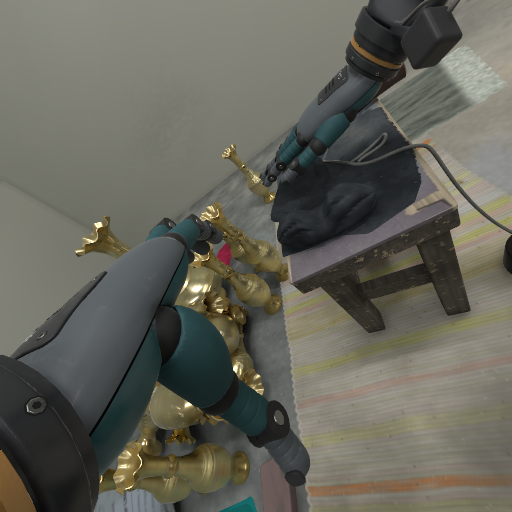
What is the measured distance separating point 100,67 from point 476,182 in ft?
4.793

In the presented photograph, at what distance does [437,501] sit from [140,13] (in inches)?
63.57

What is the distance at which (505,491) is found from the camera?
0.322 meters

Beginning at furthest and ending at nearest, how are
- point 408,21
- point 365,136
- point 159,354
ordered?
1. point 365,136
2. point 408,21
3. point 159,354

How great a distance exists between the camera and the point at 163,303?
0.097 meters

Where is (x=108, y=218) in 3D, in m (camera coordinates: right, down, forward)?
(-0.396, -0.101, 0.670)

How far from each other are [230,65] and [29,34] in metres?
0.814

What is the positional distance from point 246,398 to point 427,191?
28.6 cm

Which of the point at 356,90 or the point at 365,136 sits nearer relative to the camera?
the point at 356,90

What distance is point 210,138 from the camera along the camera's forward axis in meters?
1.347

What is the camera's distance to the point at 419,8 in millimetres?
196

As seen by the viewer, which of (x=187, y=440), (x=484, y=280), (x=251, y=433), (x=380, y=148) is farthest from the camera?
(x=187, y=440)

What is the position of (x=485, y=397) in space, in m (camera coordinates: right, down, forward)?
(0.346, 0.213, 0.376)

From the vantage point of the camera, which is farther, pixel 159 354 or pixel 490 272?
pixel 490 272

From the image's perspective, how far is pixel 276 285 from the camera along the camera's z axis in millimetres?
781

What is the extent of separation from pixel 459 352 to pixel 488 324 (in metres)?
0.066

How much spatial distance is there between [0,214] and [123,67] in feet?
3.481

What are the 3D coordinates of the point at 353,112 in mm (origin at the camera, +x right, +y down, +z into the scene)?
(110, -163, 283)

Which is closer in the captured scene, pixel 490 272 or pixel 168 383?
pixel 168 383

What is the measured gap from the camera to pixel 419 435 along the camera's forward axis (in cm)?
39.9

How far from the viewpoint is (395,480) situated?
390mm

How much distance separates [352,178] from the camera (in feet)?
1.186

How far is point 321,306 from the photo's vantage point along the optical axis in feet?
2.082
